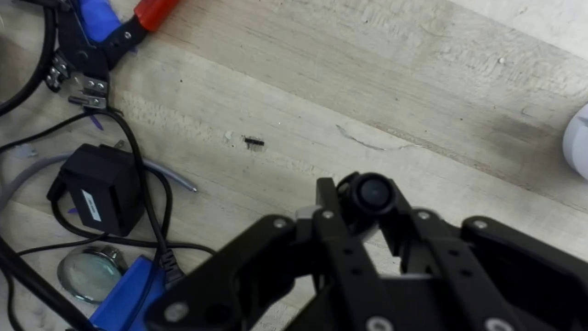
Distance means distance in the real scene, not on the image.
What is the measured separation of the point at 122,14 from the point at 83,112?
0.083 m

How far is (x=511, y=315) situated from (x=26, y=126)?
34.0cm

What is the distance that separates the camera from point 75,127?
0.889 feet

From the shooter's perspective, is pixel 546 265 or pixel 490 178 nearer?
pixel 546 265

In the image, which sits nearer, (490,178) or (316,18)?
(316,18)

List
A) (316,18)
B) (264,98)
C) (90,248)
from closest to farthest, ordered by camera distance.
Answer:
(316,18)
(264,98)
(90,248)

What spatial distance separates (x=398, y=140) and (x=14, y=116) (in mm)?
304

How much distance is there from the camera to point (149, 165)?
10.58 inches

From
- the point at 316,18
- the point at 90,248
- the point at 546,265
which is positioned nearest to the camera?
the point at 546,265

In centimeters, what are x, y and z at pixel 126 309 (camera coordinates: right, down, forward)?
(-14.6, 12.3, 29.1)

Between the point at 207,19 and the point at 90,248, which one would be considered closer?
the point at 207,19

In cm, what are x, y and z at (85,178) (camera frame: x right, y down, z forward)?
(-14.3, 0.8, 22.9)

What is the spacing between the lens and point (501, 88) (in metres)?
0.230

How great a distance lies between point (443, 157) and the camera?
25.0cm

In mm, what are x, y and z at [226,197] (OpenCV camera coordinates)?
(-58, 26, 281)

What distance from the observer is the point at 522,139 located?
240mm

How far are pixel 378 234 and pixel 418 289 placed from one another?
0.190 metres

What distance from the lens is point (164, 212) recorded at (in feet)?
0.956

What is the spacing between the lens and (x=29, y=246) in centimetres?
32.1

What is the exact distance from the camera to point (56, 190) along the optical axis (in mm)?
285

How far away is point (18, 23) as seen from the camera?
246mm

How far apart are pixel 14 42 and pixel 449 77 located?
1.040 ft

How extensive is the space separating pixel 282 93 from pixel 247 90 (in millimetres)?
26
